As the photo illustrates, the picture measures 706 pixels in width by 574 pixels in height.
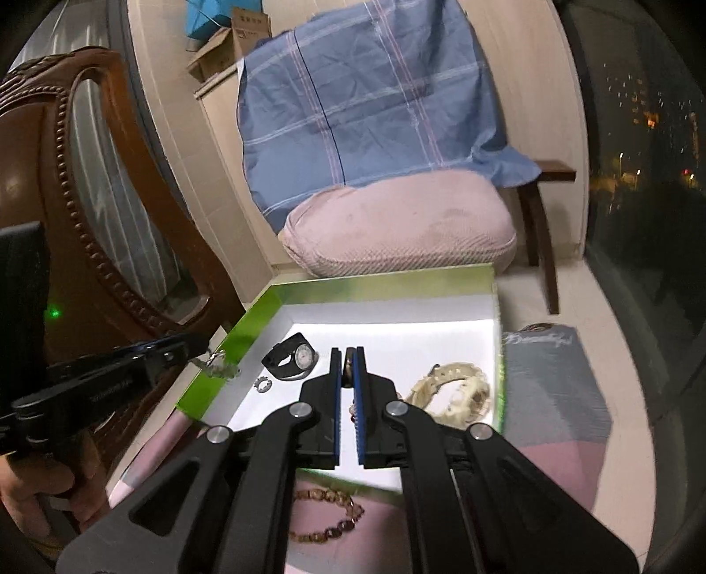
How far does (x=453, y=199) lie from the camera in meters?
0.392

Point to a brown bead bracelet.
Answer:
[329,517]

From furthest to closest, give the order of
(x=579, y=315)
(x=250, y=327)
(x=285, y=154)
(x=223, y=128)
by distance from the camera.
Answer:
(x=223, y=128)
(x=285, y=154)
(x=579, y=315)
(x=250, y=327)

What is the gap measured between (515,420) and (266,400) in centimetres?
25.6

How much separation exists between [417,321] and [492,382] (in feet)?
0.390

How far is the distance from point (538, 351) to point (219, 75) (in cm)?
145.1

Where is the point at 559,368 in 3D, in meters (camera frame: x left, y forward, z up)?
(-0.194, 0.186, -0.074)

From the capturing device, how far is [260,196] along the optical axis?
0.913m

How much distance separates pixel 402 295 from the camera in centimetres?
28.9

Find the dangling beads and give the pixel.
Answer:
(216, 364)

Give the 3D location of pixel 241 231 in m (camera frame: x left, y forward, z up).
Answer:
(0.551, 1.299, 0.289)

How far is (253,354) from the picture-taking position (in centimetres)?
31.8

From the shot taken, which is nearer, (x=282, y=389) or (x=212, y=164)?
(x=282, y=389)

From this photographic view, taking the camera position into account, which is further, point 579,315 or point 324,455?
point 579,315

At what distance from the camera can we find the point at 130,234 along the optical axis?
105.0 centimetres

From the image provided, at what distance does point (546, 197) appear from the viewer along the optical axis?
778mm

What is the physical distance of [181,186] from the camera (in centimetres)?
103.5

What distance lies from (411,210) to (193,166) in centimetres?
110.6

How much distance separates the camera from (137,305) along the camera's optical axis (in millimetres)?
242

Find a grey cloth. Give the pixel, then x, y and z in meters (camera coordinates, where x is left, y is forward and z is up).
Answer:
[555, 380], at (-0.182, 0.177, -0.081)
